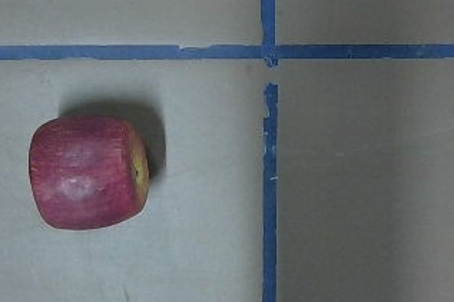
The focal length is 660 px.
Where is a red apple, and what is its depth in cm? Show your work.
Position in the image: (89, 172)
Edges: (29, 173), (149, 173)
Apparent span = 149 - 29 = 120 px
Actual span ~ 7.6 cm
Depth = focal length * actual span / apparent span = 660 * 7.6 / 120 = 41.8 cm
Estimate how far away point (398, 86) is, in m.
0.465
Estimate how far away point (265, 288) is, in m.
0.491
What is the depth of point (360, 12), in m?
0.457
